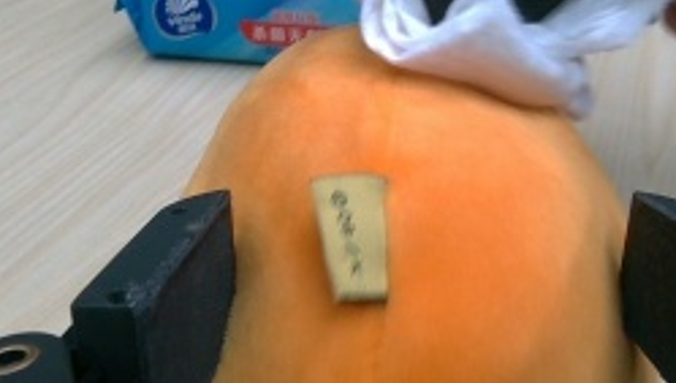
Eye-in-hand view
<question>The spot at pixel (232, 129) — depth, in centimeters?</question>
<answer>10.4 cm</answer>
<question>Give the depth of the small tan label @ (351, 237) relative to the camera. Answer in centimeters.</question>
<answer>7.9 cm</answer>
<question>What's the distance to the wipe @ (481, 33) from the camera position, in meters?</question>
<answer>0.101 m</answer>
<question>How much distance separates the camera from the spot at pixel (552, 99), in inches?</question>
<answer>4.4 in</answer>
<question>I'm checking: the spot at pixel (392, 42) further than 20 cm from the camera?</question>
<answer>no</answer>
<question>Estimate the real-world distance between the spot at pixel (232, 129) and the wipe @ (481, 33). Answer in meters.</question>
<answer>0.046 m</answer>
